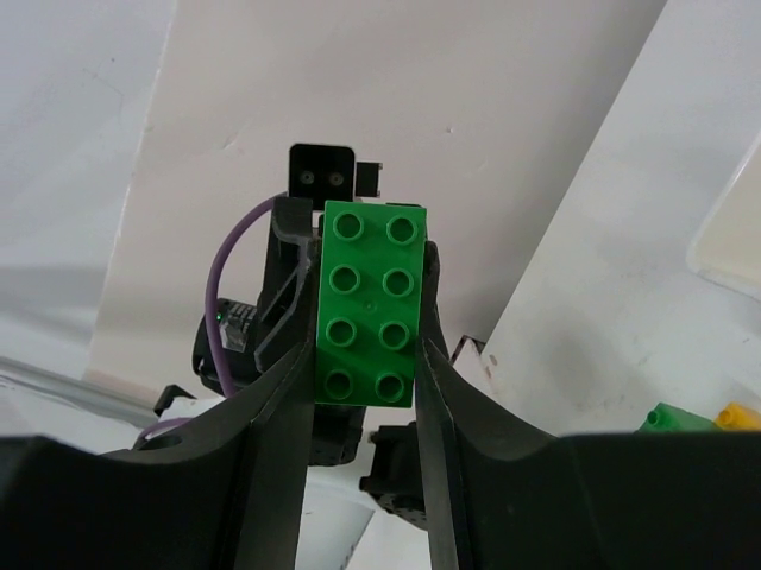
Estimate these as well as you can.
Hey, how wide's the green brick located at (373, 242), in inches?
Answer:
1.2in
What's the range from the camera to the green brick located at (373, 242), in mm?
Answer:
141mm
